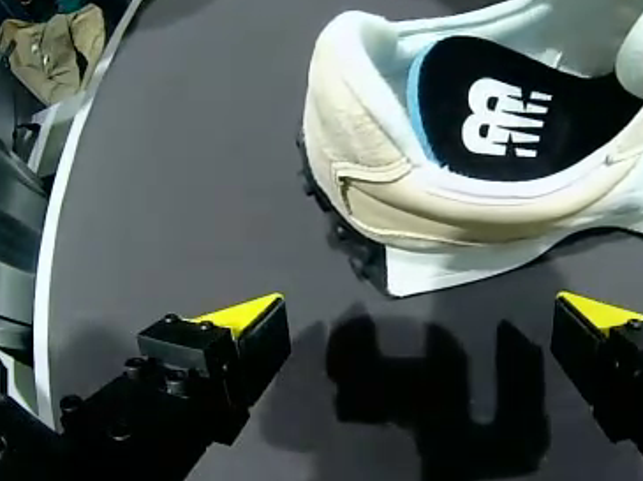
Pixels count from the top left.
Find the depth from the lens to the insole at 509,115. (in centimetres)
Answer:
10.9
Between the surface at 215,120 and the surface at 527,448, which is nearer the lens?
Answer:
surface at 527,448
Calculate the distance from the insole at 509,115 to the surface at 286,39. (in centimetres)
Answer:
20.4
